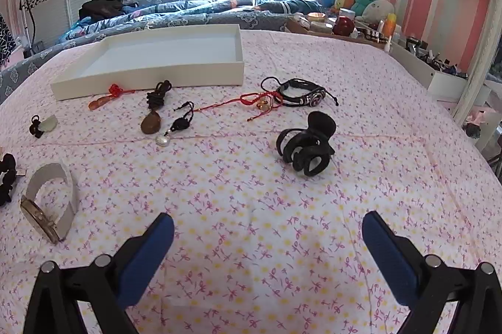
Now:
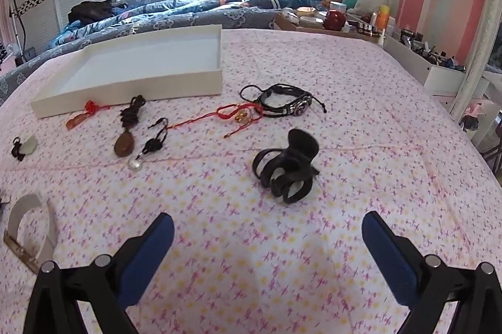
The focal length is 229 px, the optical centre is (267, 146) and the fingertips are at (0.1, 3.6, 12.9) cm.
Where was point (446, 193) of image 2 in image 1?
[447, 180]
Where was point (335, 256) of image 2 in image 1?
[350, 224]
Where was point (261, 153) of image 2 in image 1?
[284, 132]
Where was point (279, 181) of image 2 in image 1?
[301, 154]
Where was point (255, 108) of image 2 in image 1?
[275, 97]
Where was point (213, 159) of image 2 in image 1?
[238, 138]
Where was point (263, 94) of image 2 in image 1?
[280, 87]
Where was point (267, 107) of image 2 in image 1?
[285, 97]
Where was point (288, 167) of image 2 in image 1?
[308, 143]
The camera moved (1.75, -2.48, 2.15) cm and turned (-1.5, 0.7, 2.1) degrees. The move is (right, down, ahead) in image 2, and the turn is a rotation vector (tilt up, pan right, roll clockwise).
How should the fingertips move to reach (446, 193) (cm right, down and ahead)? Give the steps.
Same point in image 1: (447, 180)
Lens distortion: too large to triangulate
Estimated depth: about 19.0 cm
Right of the camera: about 19.7 cm
Down from the camera: about 5.2 cm
From the fingertips = (right, down, depth) - fingertips = (19.7, 5.2, 19.0) - (0.1, 3.6, 12.9) = (19.6, 1.6, 6.1) cm
Between the fingers? no
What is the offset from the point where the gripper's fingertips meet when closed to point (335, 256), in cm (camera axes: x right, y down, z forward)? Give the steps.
Same point in image 1: (350, 224)
Lens distortion: too large to triangulate
Estimated depth: about 14.7 cm
Right of the camera: about 5.0 cm
Down from the camera: about 8.1 cm
From the fingertips = (right, down, depth) - fingertips = (5.0, 8.1, 14.7) - (0.1, 3.6, 12.9) = (4.9, 4.5, 1.8) cm
Between the fingers? no
